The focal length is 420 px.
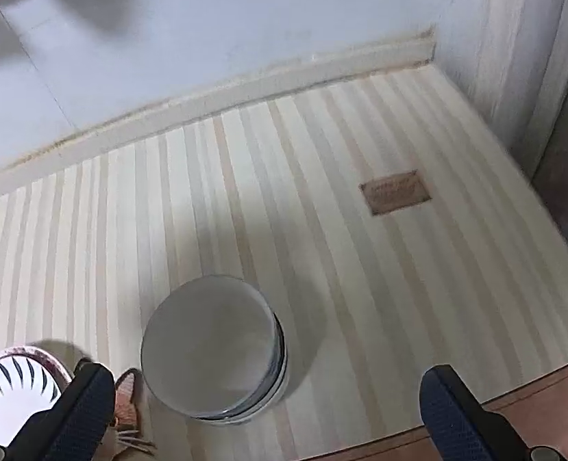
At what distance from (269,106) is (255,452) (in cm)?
44.9

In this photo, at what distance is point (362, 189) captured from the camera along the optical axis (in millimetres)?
487

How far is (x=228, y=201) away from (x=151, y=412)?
0.848 feet

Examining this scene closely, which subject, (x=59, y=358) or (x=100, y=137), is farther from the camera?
(x=100, y=137)

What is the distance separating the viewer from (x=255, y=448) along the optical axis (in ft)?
1.142

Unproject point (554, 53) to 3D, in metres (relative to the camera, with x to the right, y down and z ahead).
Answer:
(0.334, -0.222, 0.413)

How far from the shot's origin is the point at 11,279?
50.0cm

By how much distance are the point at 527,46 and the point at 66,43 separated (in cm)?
57.2

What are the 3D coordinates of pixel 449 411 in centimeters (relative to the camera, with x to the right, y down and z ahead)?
(4.1, 4.4, 9.1)

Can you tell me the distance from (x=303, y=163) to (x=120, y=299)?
0.896 feet

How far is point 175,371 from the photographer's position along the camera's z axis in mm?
313

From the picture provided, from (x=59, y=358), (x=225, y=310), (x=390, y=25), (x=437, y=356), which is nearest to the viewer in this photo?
(x=225, y=310)

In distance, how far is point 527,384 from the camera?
1.101ft

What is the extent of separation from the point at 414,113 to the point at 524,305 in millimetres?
293

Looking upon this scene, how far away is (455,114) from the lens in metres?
0.530

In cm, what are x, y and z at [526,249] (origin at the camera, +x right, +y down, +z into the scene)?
(26.5, 1.8, 41.0)

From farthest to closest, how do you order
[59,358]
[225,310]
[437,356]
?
[59,358] > [437,356] > [225,310]

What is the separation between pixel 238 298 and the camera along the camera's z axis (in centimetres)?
33.1

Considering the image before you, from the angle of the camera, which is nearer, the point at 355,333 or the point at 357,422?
the point at 357,422

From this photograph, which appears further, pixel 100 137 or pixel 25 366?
pixel 100 137

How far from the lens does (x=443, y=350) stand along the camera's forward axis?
37.1 centimetres

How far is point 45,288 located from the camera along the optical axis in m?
0.480

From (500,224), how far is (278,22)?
1.217 ft
